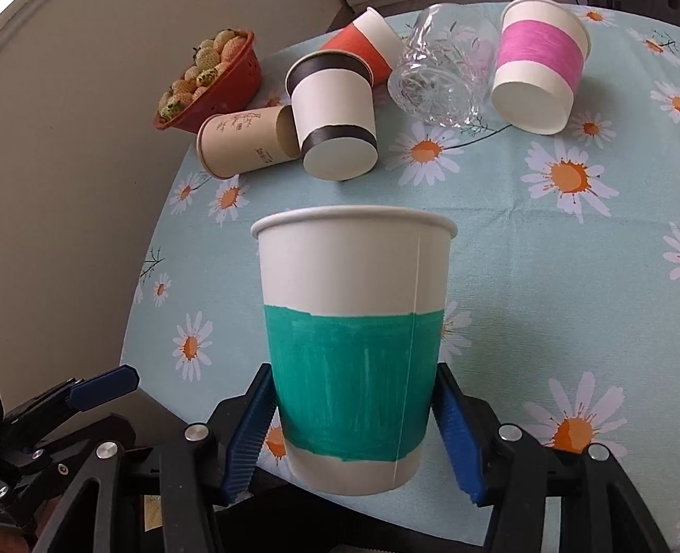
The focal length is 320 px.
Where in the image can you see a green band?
(353, 364)

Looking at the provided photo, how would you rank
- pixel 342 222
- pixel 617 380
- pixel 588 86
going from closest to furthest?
pixel 342 222 → pixel 617 380 → pixel 588 86

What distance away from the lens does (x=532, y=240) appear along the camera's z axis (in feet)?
0.541

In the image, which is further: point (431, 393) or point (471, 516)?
point (471, 516)

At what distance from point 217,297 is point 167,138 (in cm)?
57.9

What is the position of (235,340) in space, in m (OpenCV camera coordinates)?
(-0.086, 0.052, 0.250)

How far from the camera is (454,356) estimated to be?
167 mm

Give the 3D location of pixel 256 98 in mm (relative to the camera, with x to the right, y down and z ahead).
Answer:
(-113, -240, 375)

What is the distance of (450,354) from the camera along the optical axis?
0.554ft

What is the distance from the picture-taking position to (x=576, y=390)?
0.417 feet

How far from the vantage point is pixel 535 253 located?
0.161 metres

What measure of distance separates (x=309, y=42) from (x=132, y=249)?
0.535 m

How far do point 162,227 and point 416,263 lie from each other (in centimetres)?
39.9

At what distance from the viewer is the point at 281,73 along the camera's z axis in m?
0.371

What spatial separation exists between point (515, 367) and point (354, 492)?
0.109 metres

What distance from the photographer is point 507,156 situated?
0.614 ft

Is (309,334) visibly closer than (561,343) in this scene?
Yes

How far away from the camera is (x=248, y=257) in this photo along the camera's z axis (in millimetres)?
273
